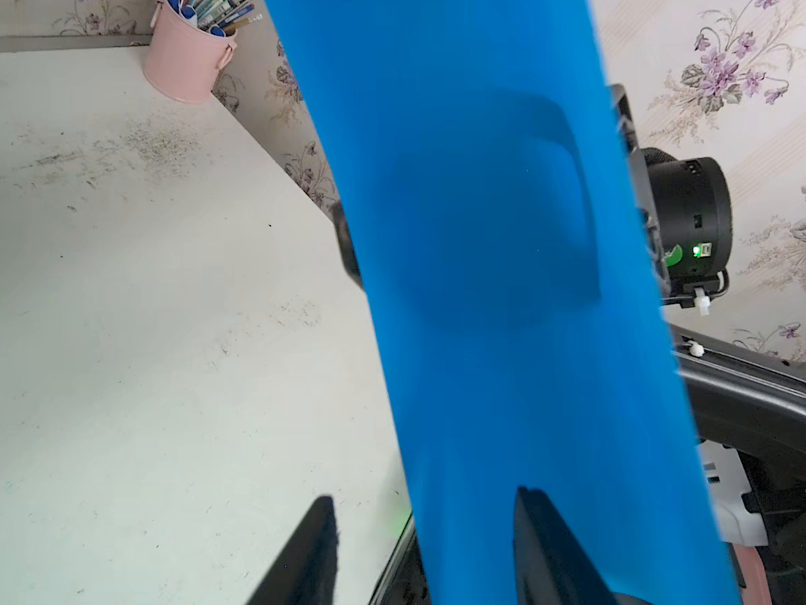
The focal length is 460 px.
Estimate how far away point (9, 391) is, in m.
0.37
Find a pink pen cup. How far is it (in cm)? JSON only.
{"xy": [189, 56], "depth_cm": 63.9}
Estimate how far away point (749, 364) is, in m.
0.29
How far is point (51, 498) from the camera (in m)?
0.35
